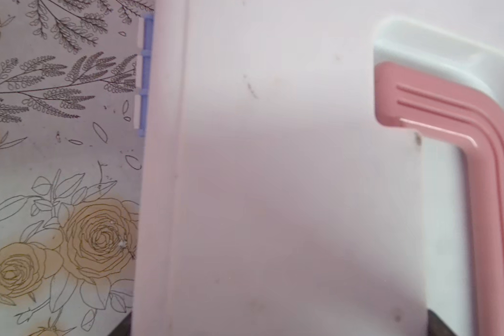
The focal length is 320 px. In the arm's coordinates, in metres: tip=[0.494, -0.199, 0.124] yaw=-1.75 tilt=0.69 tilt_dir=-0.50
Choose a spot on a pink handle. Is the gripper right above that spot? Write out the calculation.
Pink handle: at (424, 103)
Going straight down, the gripper lands at: (233, 263)
Gap right in the picture ≈ 0.042 m
Gap up in the picture ≈ 0.061 m
Picture right, in the arm's axes = (cos(yaw), sin(yaw)) = (cos(-1.75), sin(-1.75)) = (-0.178, -0.984)
Picture up, in the arm's axes = (-sin(yaw), cos(yaw)) = (0.984, -0.178)
Move = gap right * picture right + gap up * picture up = 0.042 * (-0.178, -0.984) + 0.061 * (0.984, -0.178) = (0.053, -0.052) m
New position = tip + move = (0.494, -0.199) + (0.053, -0.052) = (0.547, -0.251) m
Length of the move = sqrt(0.053^2 + (-0.052)^2) = 0.074 m
Lined up (within 0.02 m)? 0.074 >= 0.02, so no
